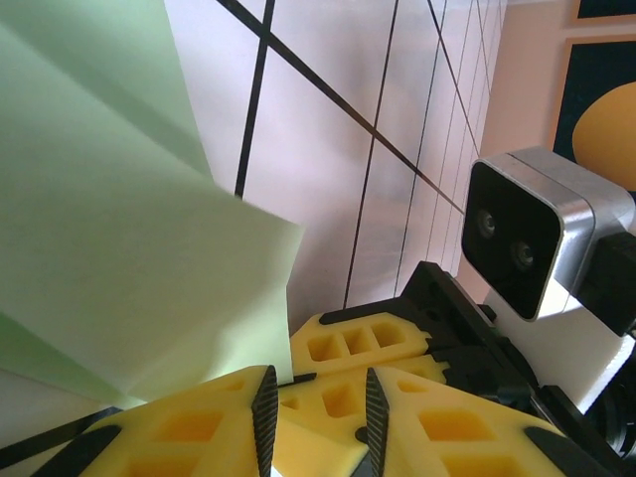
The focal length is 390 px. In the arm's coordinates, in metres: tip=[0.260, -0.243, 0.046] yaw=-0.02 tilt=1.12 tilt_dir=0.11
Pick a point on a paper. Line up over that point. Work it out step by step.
Paper: at (119, 248)
Going straight down, the gripper lands at: (206, 345)
Offset right in the image ≈ -0.020 m
Offset up in the image ≈ 0.036 m
Image right, in the arm's axes = (cos(yaw), sin(yaw)) = (cos(-0.02), sin(-0.02)) = (1.000, -0.020)
Image up, in the arm's axes = (-sin(yaw), cos(yaw)) = (0.020, 1.000)
Move = offset right × image right + offset up × image up = -0.020 × (1.000, -0.020) + 0.036 × (0.020, 1.000) = (-0.019, 0.036) m
Target = tip + move = (0.260, -0.243) + (-0.019, 0.036) = (0.241, -0.207) m
Distance to move = √((-0.019)² + 0.036²) = 0.041 m
Lined up before moving (within 0.02 m)? 0.041 ≥ 0.02, so no
